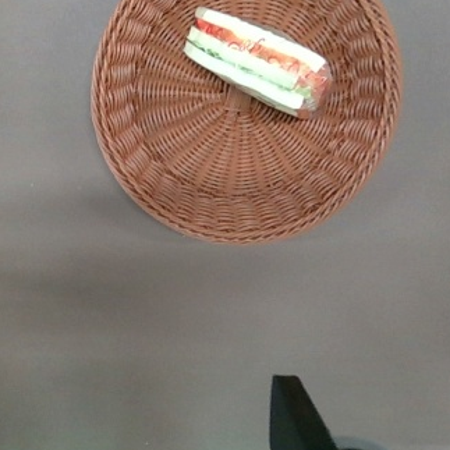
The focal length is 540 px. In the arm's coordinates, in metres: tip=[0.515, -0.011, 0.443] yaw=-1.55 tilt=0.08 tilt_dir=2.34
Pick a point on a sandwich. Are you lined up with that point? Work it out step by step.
Sandwich: pixel (259, 57)
Going straight down, the gripper lands at: (165, 173)
Offset right in the picture ~ 0.084 m
Offset up in the picture ~ 0.113 m
Picture right, in the arm's axes = (cos(yaw), sin(yaw)) = (cos(-1.55), sin(-1.55)) = (0.021, -1.000)
Picture up, in the arm's axes = (-sin(yaw), cos(yaw)) = (1.000, 0.021)
Move = offset right * picture right + offset up * picture up = 0.084 * (0.021, -1.000) + 0.113 * (1.000, 0.021) = (0.115, -0.082) m
Target = tip + move = (0.515, -0.011) + (0.115, -0.082) = (0.630, -0.093) m
Distance to move = sqrt(0.115**2 + (-0.082)**2) = 0.141 m
Lined up (within 0.02 m)? 0.141 >= 0.02, so no
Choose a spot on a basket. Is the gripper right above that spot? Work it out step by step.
Basket: pixel (181, 146)
Going straight down, the gripper lands at: (165, 173)
Offset right in the picture ~ 0.017 m
Offset up in the picture ~ 0.028 m
Picture right, in the arm's axes = (cos(yaw), sin(yaw)) = (cos(-1.55), sin(-1.55)) = (0.021, -1.000)
Picture up, in the arm's axes = (-sin(yaw), cos(yaw)) = (1.000, 0.021)
Move = offset right * picture right + offset up * picture up = 0.017 * (0.021, -1.000) + 0.028 * (1.000, 0.021) = (0.028, -0.016) m
Target = tip + move = (0.515, -0.011) + (0.028, -0.016) = (0.543, -0.027) m
Distance to move = sqrt(0.028**2 + (-0.016)**2) = 0.032 m
Lined up (within 0.02 m)? 0.032 >= 0.02, so no
